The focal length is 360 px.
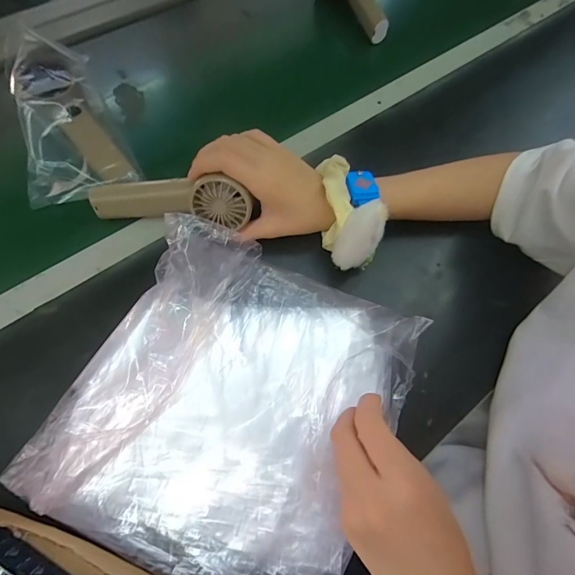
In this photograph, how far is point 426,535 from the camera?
0.638 feet

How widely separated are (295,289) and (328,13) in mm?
480

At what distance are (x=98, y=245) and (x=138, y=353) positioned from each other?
0.13 metres

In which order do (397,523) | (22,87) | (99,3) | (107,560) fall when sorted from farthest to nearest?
1. (99,3)
2. (22,87)
3. (107,560)
4. (397,523)

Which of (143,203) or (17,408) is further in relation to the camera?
(143,203)

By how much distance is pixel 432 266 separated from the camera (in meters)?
0.37

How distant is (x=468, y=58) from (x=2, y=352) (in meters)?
0.65

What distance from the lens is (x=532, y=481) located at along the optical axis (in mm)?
262

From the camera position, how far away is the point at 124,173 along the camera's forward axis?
364mm

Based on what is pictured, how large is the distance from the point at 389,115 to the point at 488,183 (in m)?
0.16

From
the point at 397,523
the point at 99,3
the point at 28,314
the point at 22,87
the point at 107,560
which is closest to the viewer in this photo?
the point at 397,523

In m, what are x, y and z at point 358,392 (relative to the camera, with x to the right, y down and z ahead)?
(0.060, 0.089, 0.304)

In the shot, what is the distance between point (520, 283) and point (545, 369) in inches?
4.08

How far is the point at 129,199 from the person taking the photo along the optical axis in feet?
1.10

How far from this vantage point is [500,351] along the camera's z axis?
0.34 metres

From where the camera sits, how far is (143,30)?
50.6 centimetres

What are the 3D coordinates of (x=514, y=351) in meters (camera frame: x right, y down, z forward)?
(0.207, 0.058, 0.326)

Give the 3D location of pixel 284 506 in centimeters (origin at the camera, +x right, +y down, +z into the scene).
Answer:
(-0.2, 16.7, 27.2)

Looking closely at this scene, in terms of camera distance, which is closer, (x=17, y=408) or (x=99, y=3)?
(x=17, y=408)

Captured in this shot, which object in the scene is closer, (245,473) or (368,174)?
(245,473)

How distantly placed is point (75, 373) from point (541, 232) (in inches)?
16.76

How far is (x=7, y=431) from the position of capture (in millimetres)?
275

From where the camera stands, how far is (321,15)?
1.831 feet
